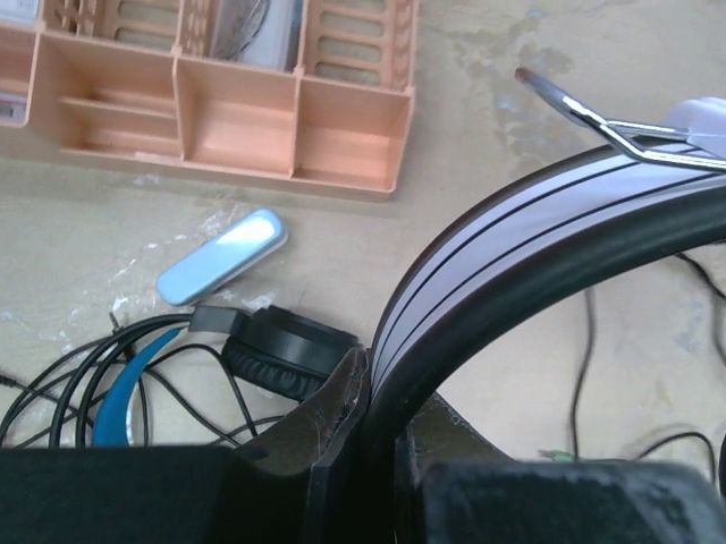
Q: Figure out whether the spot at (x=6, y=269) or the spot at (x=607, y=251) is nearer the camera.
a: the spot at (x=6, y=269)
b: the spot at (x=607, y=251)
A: b: the spot at (x=607, y=251)
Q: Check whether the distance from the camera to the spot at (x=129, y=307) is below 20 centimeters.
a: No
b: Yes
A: a: No
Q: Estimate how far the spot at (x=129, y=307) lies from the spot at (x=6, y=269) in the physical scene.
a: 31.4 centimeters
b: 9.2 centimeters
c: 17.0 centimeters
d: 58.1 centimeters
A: b: 9.2 centimeters
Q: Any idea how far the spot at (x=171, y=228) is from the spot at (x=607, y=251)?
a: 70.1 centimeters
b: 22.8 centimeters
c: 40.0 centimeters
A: c: 40.0 centimeters
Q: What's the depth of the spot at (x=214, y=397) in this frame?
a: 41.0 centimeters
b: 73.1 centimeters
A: a: 41.0 centimeters
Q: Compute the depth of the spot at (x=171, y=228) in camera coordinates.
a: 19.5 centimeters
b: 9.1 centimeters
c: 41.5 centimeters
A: c: 41.5 centimeters
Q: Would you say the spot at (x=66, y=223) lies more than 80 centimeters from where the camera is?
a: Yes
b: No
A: b: No
